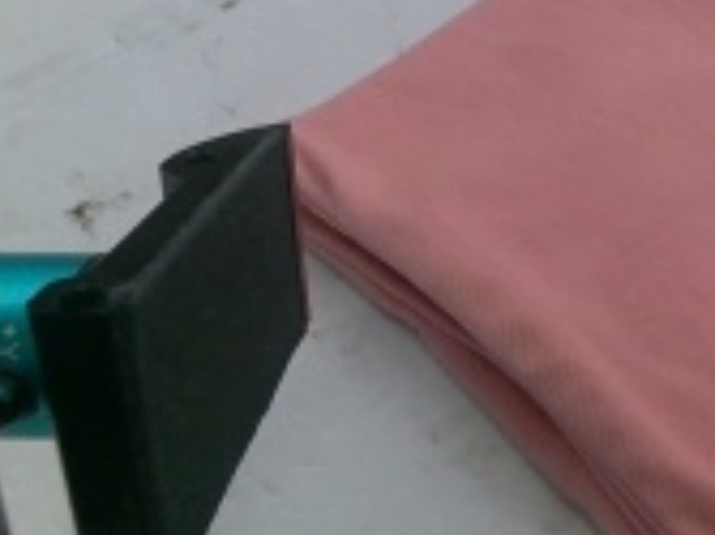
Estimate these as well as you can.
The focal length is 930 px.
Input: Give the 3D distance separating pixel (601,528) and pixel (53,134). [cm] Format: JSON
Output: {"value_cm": 15.2}
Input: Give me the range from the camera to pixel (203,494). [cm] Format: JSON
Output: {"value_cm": 8.1}
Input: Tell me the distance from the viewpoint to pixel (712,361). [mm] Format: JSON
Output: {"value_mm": 167}
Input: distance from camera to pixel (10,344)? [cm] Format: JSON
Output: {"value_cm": 8.1}
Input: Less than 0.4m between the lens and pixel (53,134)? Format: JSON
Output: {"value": true}
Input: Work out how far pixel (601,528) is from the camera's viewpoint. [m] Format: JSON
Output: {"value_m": 0.163}
